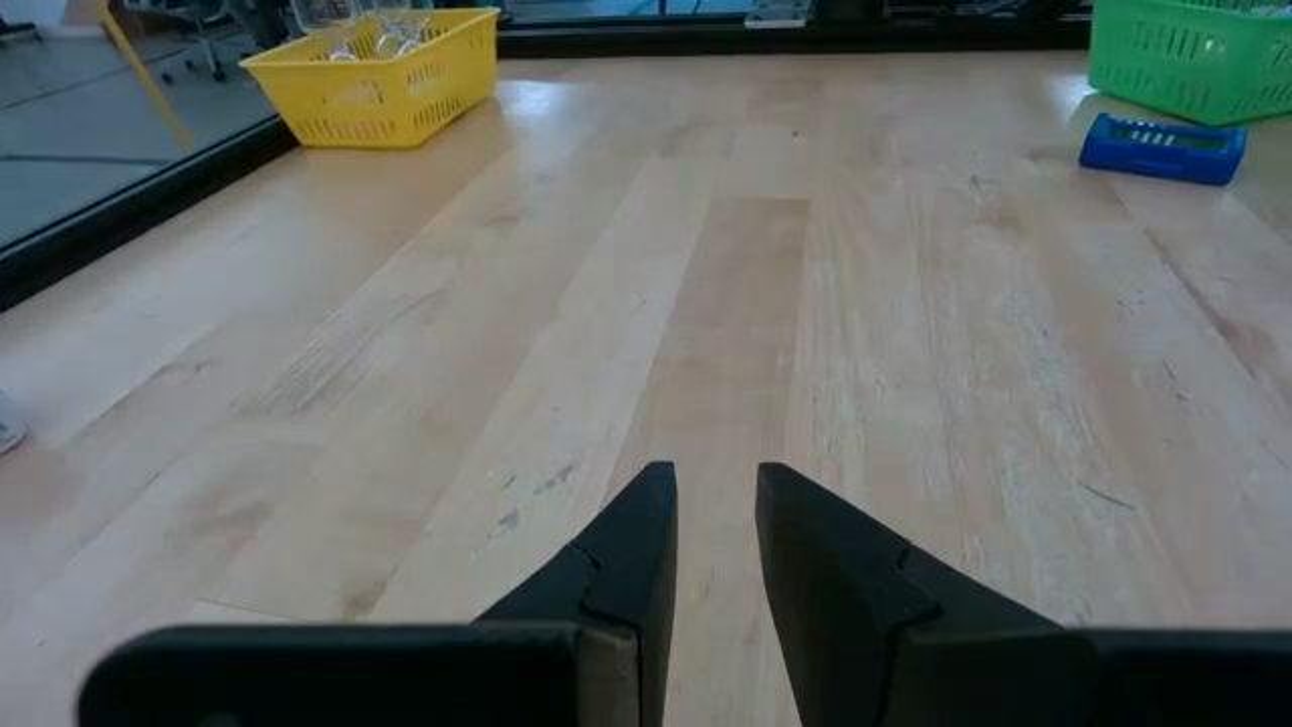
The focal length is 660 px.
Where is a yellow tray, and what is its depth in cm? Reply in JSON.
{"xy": [370, 101], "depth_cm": 40.1}
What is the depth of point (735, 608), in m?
0.153
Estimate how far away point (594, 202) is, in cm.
33.7
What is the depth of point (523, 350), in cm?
24.1
